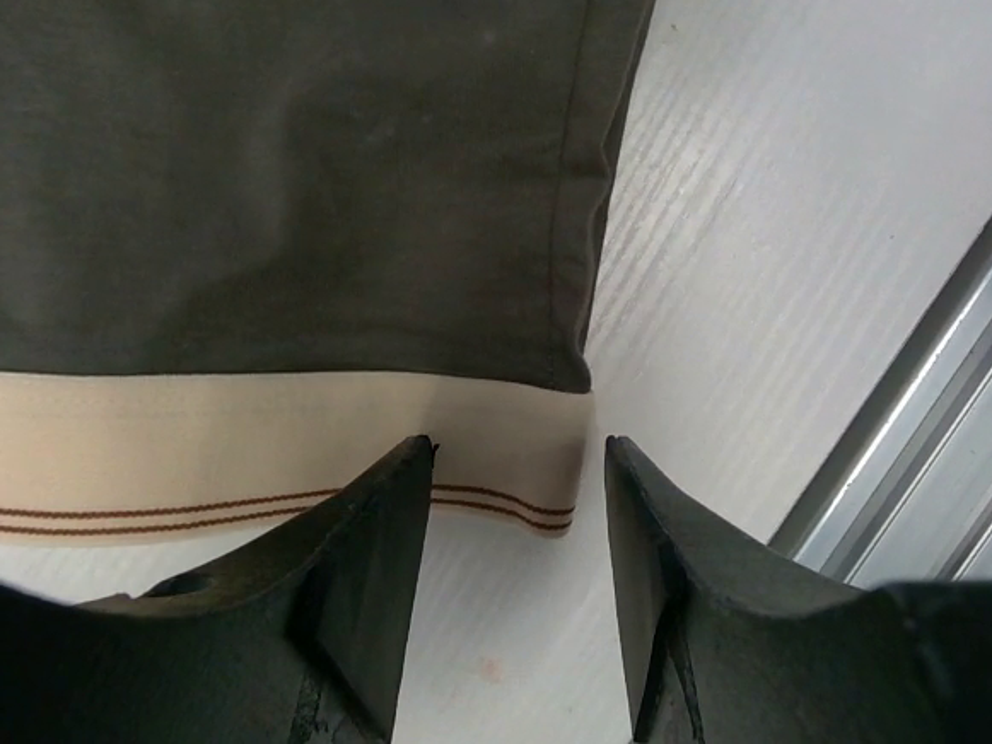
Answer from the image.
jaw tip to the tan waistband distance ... 8.9 cm
